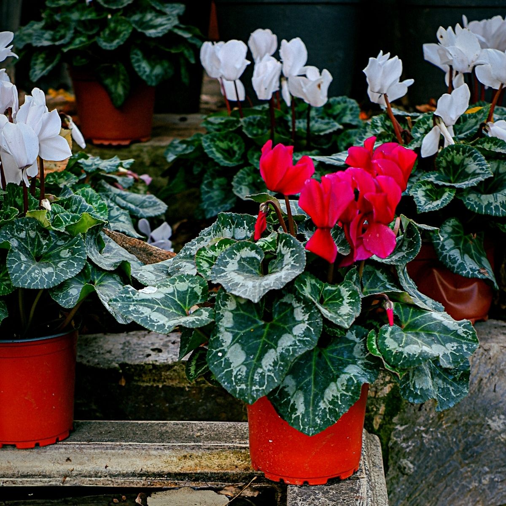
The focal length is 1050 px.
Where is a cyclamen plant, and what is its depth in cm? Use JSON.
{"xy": [309, 294], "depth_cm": 82.2}
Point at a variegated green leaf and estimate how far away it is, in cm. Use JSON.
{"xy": [260, 341], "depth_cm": 81.4}
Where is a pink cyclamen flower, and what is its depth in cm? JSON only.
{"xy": [324, 212], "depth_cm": 79.4}
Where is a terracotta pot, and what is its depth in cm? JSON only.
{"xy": [305, 448], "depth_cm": 87.3}
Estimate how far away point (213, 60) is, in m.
1.33
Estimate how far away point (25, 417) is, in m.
0.98
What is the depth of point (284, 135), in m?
1.43
